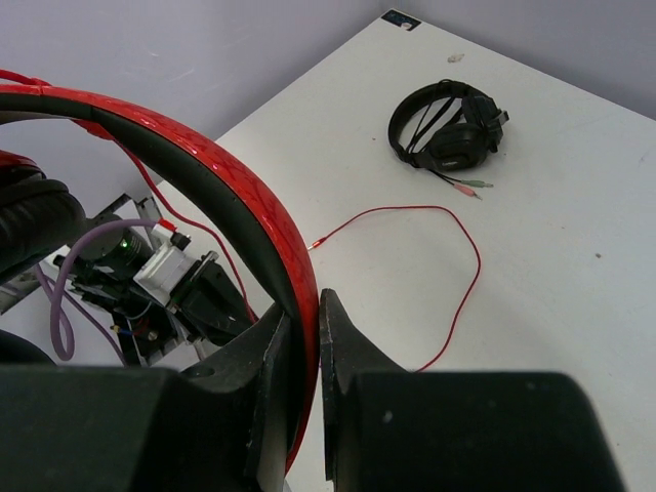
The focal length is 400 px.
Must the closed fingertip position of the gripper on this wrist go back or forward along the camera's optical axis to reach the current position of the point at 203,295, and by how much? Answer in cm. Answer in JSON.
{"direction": "forward", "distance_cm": 27.6}

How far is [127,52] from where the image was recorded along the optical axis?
73.9cm

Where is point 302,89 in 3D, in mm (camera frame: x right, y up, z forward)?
(-56, 361, 890)

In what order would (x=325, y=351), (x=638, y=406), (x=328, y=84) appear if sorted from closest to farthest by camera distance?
1. (x=325, y=351)
2. (x=638, y=406)
3. (x=328, y=84)

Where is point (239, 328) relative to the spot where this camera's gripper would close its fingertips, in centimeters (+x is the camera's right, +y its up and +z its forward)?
(-9.4, -7.0, 30.4)

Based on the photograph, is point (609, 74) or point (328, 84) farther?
point (328, 84)

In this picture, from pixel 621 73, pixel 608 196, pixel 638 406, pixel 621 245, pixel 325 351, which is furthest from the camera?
pixel 621 73

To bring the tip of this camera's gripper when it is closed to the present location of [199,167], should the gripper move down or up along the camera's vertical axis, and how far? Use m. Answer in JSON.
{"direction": "up", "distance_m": 0.039}

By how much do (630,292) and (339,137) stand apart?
20.64 inches

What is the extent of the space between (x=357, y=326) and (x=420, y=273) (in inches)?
4.64

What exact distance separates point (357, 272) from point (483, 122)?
0.936ft

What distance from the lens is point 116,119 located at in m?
0.114

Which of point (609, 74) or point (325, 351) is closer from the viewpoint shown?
point (325, 351)

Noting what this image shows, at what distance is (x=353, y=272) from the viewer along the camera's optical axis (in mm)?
613

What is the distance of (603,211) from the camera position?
1.721ft

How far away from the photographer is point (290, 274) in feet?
0.362

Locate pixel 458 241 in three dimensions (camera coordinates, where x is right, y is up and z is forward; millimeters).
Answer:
(187, 15, 576)

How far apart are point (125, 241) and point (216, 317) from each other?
0.123 meters

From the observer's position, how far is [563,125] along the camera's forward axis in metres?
0.610

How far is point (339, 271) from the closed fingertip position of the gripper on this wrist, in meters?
0.472

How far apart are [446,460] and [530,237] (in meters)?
0.578

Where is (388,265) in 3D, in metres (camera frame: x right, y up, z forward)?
(0.090, -0.021, 0.596)

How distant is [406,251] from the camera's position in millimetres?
598

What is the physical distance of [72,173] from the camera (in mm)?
825

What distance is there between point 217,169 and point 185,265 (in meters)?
0.343

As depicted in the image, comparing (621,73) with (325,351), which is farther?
(621,73)

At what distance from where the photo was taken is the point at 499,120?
0.578m
